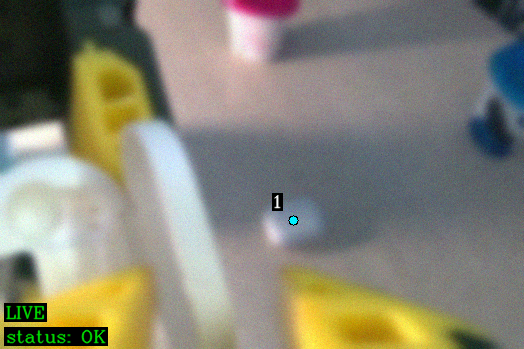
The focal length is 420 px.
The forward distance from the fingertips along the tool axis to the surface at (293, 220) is 27 centimeters.
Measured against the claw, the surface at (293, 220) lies right.
